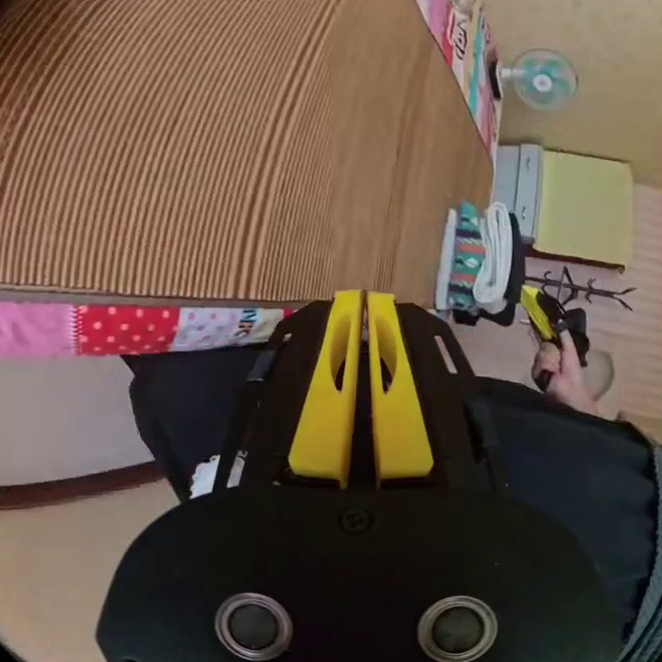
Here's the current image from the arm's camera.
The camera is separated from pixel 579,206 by 163.5 centimetres.
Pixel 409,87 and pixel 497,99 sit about 117.5 centimetres from each other.
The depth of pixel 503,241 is 76.4 centimetres.
